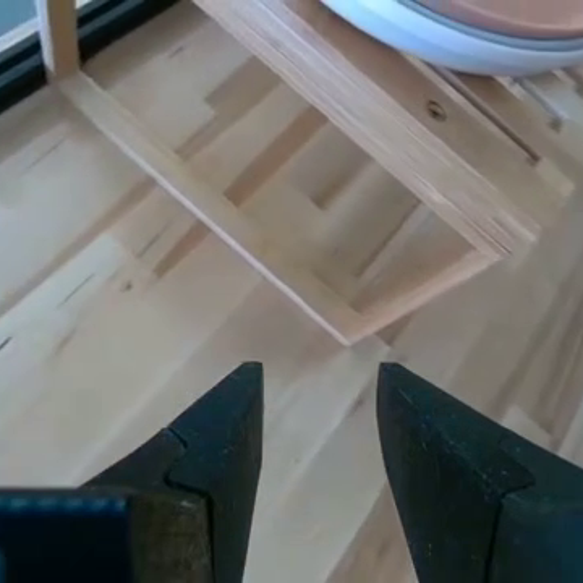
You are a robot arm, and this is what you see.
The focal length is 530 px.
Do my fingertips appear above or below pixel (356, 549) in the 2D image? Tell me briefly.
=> In the 2D image, the fingertips are above pixel (356, 549).
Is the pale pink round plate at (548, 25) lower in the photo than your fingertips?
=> No.
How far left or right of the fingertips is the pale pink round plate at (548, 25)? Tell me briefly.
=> 75 millimetres to the right or so.
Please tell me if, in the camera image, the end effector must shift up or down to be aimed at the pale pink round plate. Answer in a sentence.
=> Move the hand up.
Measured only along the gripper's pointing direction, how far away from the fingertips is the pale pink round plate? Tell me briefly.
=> 88 millimetres or so.
